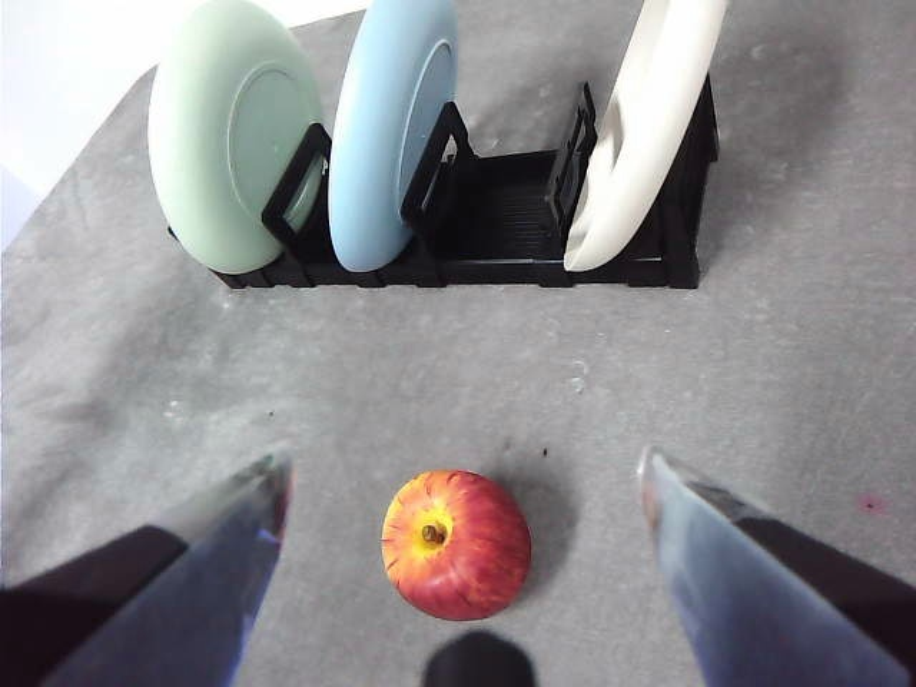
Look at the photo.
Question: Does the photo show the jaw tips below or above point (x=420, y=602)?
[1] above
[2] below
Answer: [1]

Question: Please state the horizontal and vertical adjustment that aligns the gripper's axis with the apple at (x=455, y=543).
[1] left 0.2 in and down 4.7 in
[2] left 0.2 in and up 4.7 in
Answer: [1]

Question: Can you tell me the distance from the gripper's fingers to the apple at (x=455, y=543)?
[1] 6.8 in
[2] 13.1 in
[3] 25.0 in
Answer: [1]

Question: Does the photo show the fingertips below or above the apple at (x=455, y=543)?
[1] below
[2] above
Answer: [2]

